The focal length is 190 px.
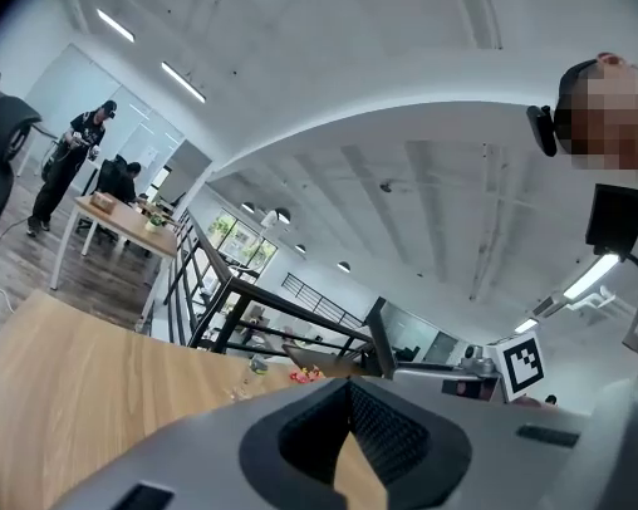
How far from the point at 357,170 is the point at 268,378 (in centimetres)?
377.3

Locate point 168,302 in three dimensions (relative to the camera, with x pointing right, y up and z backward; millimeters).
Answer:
(-1562, -435, -1687)

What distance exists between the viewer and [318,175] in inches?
178.07

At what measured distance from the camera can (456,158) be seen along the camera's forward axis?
6.641ft

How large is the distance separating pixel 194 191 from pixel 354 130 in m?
4.611

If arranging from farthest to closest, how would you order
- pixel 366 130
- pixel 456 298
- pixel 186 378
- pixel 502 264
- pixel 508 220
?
pixel 456 298 > pixel 502 264 > pixel 508 220 > pixel 366 130 > pixel 186 378

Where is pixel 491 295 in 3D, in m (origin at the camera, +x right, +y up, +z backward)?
(4.356, -0.924, -3.577)

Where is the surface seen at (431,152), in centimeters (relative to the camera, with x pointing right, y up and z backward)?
(150.2, 147.5, -223.7)

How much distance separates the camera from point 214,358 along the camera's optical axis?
2.127ft

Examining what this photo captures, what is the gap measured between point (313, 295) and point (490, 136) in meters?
6.383

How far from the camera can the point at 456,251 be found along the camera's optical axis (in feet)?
11.565

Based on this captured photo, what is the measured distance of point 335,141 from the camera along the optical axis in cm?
131.1

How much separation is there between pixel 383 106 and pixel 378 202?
3.318 meters

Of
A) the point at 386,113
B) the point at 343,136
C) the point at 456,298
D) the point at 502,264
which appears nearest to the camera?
the point at 386,113

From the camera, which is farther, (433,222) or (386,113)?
(433,222)

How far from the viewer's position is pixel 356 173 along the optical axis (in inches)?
146.75

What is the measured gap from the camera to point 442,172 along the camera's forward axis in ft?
7.750

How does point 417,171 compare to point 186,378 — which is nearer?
point 186,378

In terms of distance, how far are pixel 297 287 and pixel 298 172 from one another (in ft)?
12.511

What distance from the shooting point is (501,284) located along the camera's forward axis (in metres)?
3.017

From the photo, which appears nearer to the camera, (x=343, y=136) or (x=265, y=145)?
(x=343, y=136)

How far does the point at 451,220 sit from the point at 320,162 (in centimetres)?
293.3

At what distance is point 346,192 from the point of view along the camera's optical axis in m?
4.473
